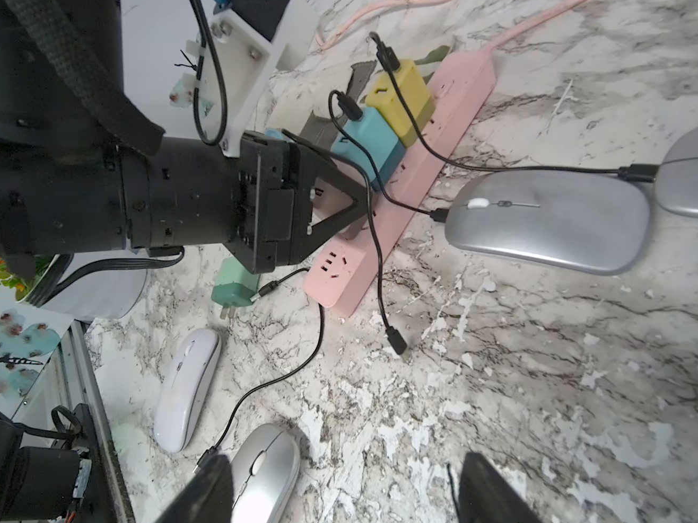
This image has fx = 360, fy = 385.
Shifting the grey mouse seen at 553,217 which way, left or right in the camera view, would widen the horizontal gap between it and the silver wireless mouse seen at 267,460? right
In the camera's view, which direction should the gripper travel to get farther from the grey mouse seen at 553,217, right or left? left
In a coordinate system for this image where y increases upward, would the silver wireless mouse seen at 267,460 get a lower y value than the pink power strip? yes
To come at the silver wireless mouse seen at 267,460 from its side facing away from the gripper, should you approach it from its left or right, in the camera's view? left
